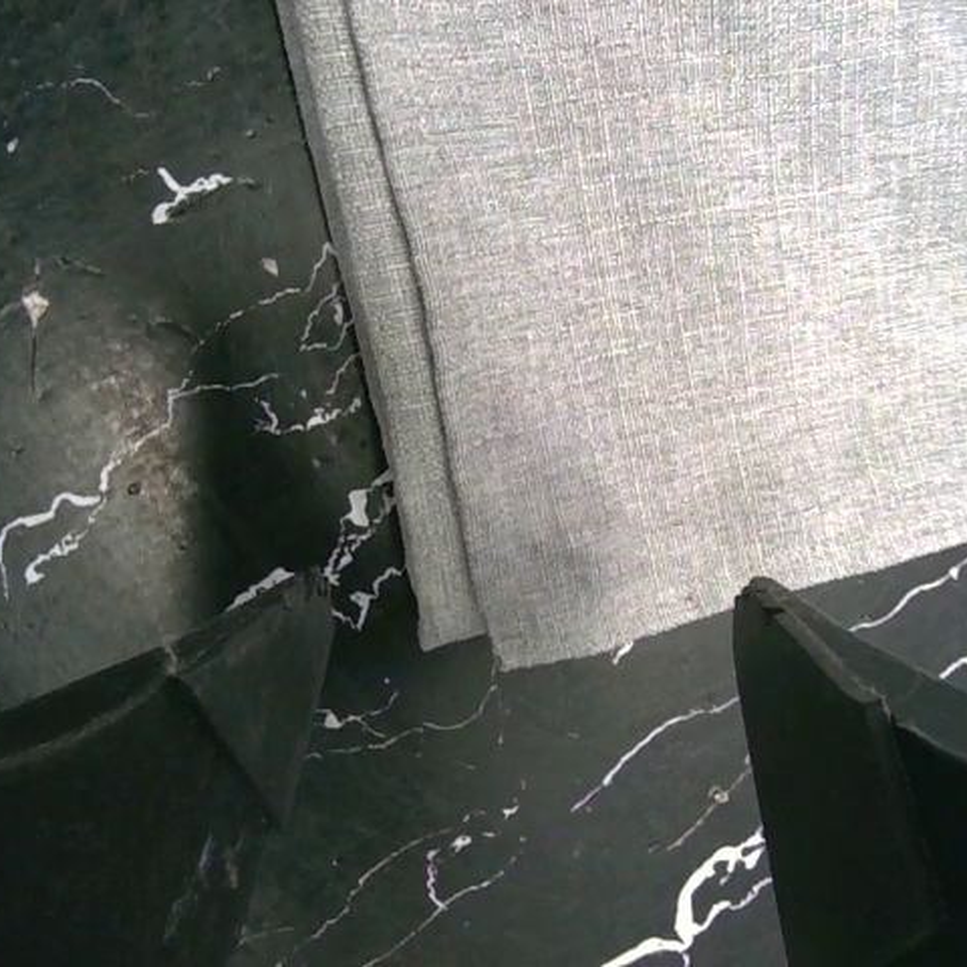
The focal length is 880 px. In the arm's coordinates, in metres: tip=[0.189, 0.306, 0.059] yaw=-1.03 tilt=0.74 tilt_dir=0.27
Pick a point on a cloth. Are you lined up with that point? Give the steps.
Cloth: at (826, 272)
Going straight down, the gripper lands at: (494, 556)
Error right in the image: about 0.078 m
Error up in the image: about 0.058 m
Image right, in the arm's axes = (cos(yaw), sin(yaw)) = (cos(-1.03), sin(-1.03)) = (0.515, -0.857)
Image up, in the arm's axes = (-sin(yaw), cos(yaw)) = (0.857, 0.515)
Move = error right * image right + error up * image up = 0.078 * (0.515, -0.857) + 0.058 * (0.857, 0.515) = (0.090, -0.037) m
New position = tip + move = (0.189, 0.306) + (0.090, -0.037) = (0.279, 0.269) m
Distance to move = sqrt(0.090^2 + (-0.037)^2) = 0.097 m
Lined up (within 0.02 m)? 0.097 >= 0.02, so no
